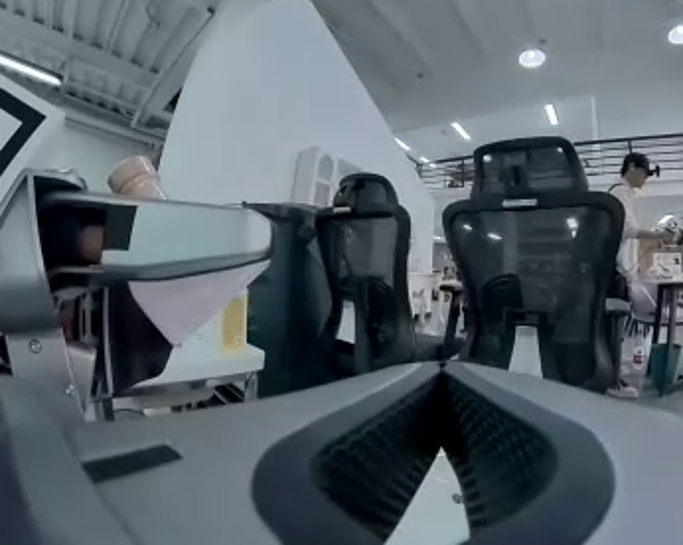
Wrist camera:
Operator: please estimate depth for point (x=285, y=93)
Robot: 2.62 meters
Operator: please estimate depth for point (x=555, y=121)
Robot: 4.48 meters
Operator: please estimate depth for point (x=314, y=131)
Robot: 2.93 meters
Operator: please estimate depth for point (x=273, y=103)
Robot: 2.53 meters
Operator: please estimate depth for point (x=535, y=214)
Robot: 0.65 meters
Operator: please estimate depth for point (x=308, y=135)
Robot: 2.87 meters
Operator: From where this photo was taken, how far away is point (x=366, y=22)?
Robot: 4.36 meters
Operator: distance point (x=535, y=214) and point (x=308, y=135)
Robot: 2.68 meters
